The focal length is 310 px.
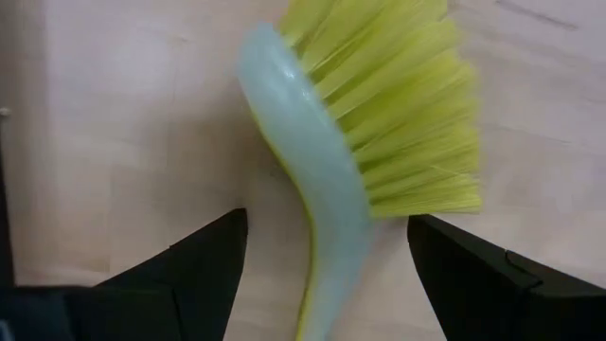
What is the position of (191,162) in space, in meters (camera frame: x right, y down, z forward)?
(-0.038, -0.004, 0.102)

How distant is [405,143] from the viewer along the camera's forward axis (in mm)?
84

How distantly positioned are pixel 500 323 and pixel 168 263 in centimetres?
7.2

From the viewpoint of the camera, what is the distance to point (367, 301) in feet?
0.417

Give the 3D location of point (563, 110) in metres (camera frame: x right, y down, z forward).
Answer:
(0.084, -0.020, 0.099)

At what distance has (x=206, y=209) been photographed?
0.357 ft

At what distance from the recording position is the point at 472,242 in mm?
80

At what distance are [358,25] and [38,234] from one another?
0.424 feet

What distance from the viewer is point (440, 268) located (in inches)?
3.38

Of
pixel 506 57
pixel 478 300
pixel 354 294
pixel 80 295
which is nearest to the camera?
pixel 80 295

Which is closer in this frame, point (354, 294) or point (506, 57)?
point (506, 57)

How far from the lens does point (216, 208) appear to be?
0.356 ft

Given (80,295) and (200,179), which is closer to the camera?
(80,295)

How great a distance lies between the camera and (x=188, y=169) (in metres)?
0.103

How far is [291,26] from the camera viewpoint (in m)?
0.079

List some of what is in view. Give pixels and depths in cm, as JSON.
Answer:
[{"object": "yellow-green brush", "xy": [380, 113], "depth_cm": 8.2}]
